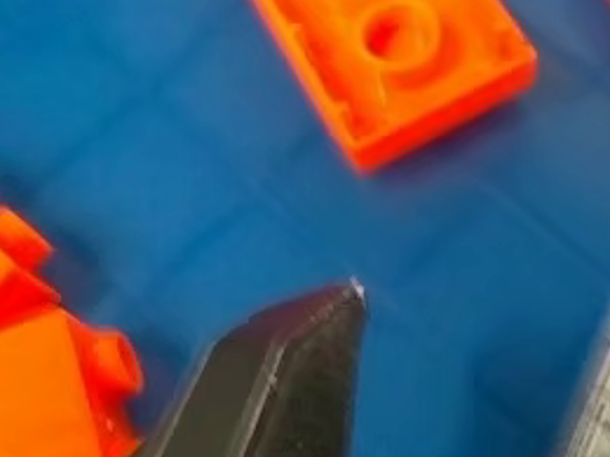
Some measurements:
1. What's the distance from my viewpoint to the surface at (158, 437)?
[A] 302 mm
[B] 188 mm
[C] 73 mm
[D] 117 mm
C
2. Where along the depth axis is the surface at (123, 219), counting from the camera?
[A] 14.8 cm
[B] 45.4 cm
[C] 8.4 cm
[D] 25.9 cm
A
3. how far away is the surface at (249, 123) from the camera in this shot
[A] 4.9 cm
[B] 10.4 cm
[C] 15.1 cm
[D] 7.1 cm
C
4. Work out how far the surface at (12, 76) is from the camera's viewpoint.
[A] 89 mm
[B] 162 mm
B
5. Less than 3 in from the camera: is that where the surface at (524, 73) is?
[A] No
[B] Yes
A
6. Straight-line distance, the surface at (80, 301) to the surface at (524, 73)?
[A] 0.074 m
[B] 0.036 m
A
